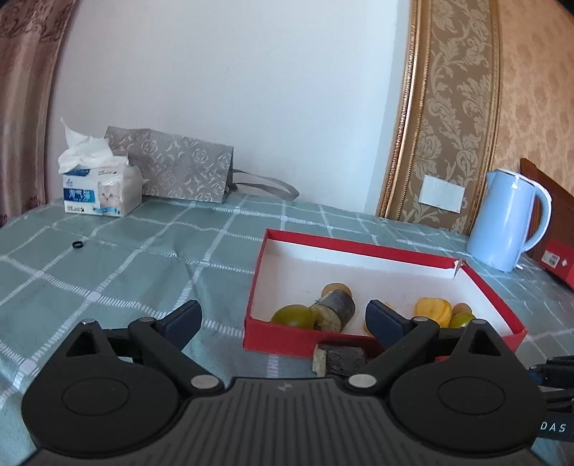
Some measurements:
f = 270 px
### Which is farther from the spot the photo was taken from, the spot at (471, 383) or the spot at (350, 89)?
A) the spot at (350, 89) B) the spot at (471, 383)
A

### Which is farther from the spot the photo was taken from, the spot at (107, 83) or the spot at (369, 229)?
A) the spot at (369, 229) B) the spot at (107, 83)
B

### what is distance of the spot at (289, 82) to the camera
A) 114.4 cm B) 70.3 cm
B

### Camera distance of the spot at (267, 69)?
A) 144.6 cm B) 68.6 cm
B

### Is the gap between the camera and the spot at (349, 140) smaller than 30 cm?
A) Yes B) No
B

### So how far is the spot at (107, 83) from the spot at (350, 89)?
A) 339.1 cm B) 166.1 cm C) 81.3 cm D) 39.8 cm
C

